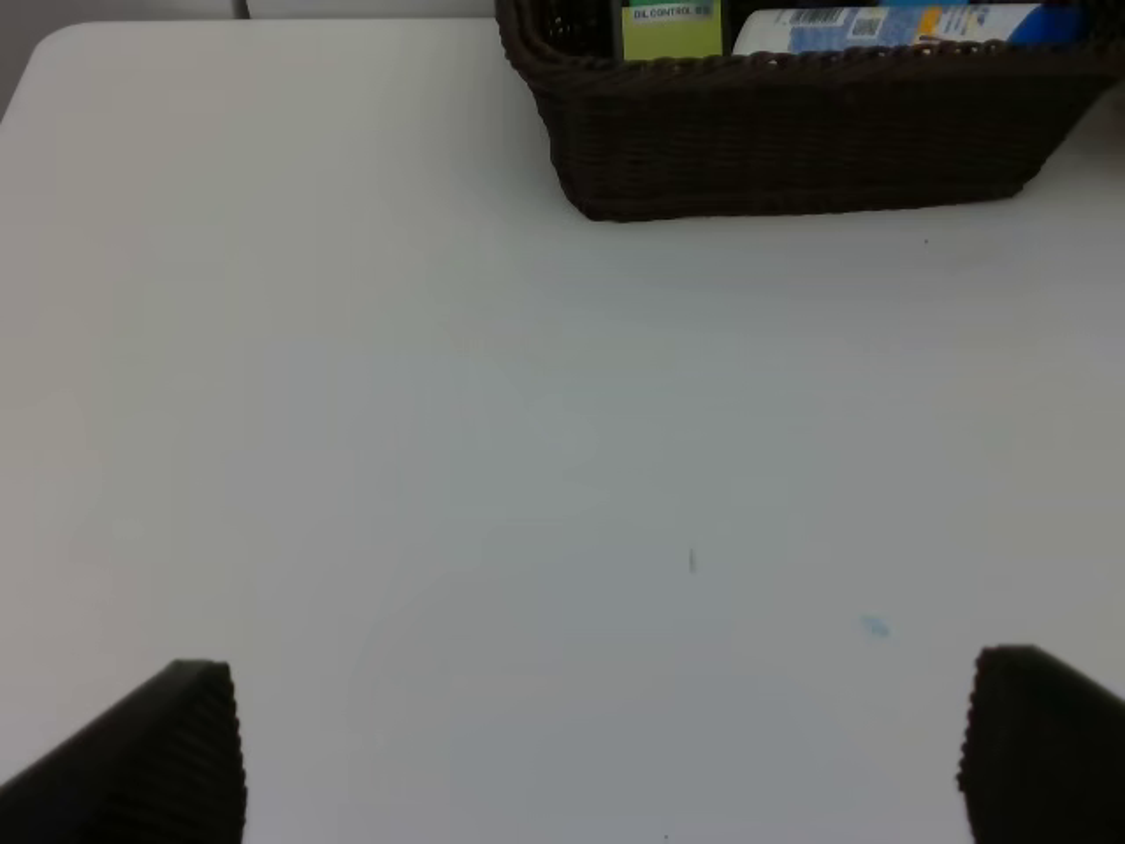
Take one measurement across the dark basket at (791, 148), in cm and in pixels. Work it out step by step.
Real span ~ 27.0 cm
Opposite edges: (537, 110), (1088, 110)
Span in pixels = 1088 - 537 = 551 px
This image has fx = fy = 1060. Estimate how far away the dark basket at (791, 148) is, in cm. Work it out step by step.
Distance = focal length * real span / span in pixels = 1060 * 27.0 / 551 = 51.9 cm
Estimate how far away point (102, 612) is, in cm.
43.4
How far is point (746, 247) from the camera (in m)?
0.569
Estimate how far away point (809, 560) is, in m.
0.455
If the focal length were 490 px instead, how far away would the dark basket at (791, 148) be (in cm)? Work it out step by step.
Distance = focal length * real span / span in pixels = 490 * 27.0 / 551 = 24.0 cm
